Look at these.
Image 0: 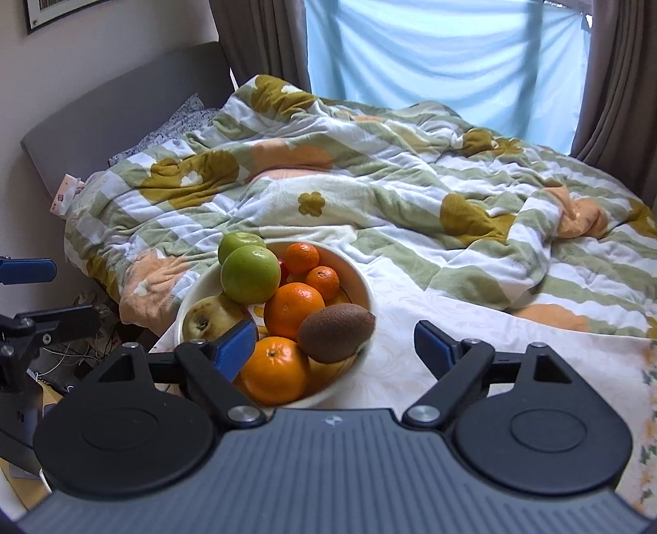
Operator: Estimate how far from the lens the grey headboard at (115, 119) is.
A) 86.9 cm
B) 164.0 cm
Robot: A) 86.9 cm
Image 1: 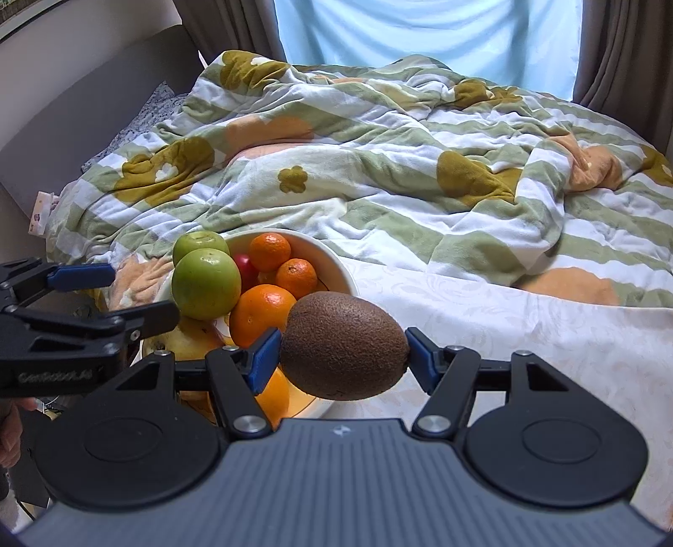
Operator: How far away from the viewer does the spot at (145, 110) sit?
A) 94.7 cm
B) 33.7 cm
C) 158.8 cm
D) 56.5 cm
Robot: A) 94.7 cm
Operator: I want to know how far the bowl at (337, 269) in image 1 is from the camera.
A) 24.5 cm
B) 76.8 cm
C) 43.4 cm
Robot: A) 24.5 cm
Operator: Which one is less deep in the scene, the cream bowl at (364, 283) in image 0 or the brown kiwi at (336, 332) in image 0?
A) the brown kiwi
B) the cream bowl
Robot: A) the brown kiwi
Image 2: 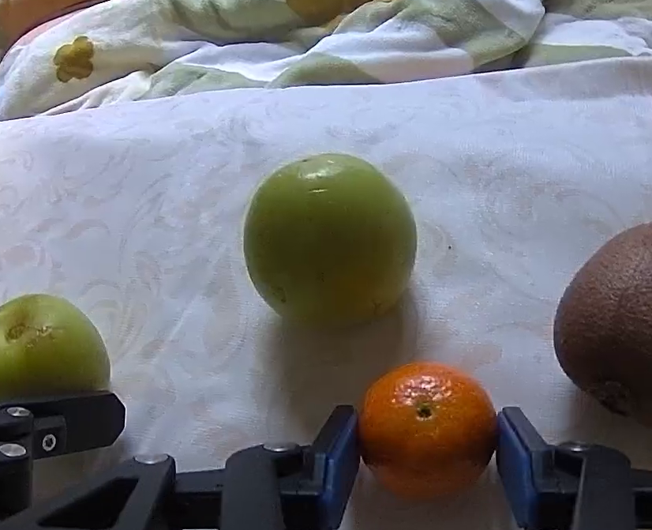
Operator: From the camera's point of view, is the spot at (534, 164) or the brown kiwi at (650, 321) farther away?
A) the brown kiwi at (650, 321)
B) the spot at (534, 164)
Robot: B) the spot at (534, 164)
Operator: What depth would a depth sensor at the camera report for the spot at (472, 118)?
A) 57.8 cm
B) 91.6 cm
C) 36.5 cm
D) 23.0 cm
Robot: D) 23.0 cm
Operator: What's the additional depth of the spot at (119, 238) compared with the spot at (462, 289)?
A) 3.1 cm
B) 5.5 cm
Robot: B) 5.5 cm
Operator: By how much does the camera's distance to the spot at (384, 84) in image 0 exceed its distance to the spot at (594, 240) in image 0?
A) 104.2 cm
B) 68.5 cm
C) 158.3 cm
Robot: B) 68.5 cm
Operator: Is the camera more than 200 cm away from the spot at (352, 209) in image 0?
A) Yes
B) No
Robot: B) No
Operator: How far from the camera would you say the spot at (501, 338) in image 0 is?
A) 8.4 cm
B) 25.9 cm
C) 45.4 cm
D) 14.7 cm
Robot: B) 25.9 cm
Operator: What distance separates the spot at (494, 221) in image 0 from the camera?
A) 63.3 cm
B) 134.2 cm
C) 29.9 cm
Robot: A) 63.3 cm
